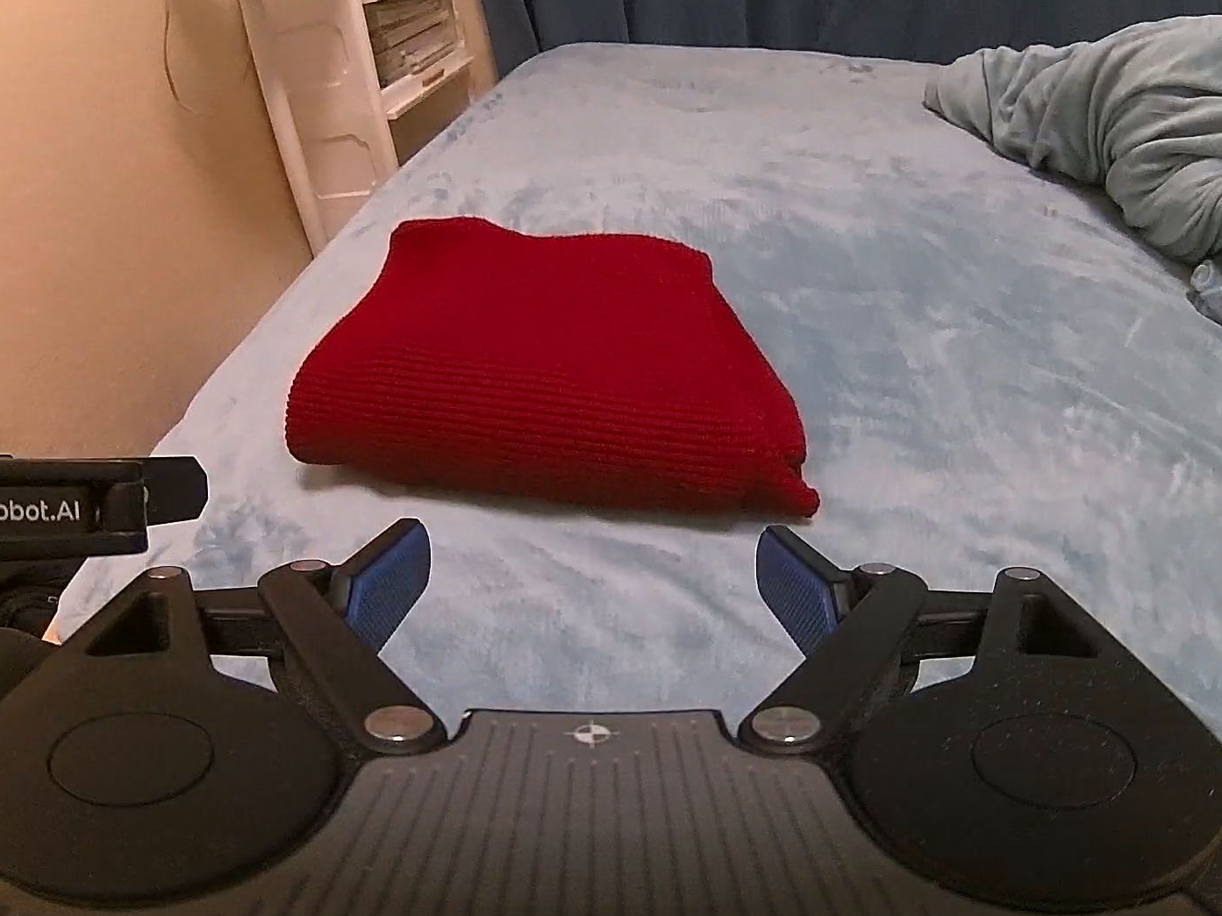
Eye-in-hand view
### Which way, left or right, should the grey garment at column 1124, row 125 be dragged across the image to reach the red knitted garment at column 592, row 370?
left

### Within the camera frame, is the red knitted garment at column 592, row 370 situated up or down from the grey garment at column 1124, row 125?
down

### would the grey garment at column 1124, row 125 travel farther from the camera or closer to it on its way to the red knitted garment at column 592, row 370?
closer

